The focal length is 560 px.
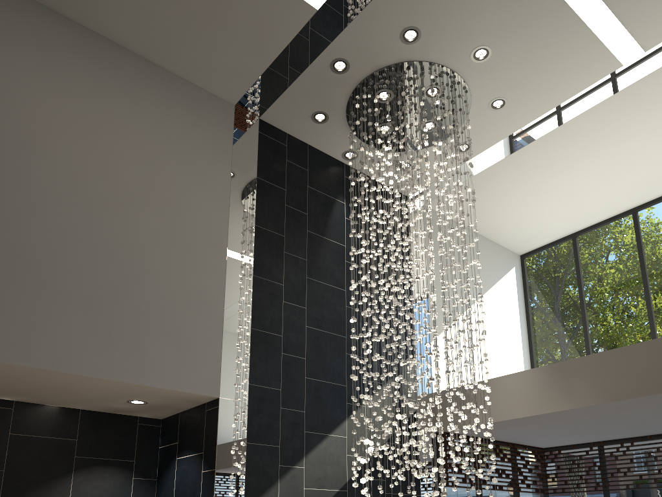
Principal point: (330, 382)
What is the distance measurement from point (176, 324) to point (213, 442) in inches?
42.9

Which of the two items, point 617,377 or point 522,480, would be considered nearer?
point 617,377

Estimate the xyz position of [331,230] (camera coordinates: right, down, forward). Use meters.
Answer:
(0.01, -1.73, 6.37)

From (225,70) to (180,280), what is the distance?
7.08 feet

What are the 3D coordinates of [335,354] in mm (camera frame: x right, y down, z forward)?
(45, -305, 6023)

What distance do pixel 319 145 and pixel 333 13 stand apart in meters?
1.71

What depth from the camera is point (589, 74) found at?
17.8 feet

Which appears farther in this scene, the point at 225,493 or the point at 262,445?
the point at 262,445

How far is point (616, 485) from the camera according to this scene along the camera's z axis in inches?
284

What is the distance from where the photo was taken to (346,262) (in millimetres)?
6417

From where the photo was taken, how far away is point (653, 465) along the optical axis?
6909 millimetres

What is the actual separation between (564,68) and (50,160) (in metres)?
4.75

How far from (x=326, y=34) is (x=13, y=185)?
2972 millimetres

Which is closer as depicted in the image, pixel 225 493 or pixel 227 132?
pixel 225 493

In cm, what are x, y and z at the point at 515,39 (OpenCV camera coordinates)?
(167, -311, 505)

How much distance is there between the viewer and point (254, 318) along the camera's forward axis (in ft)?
17.9

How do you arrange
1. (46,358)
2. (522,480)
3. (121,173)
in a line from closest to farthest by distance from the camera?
(46,358), (121,173), (522,480)

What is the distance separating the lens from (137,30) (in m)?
4.95

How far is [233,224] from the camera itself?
551cm

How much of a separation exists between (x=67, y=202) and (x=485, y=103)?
4214 millimetres

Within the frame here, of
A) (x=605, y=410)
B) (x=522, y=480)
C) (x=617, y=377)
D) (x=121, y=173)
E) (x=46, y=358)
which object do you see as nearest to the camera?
(x=46, y=358)

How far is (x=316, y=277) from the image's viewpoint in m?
6.07

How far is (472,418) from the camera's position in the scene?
6.41 meters
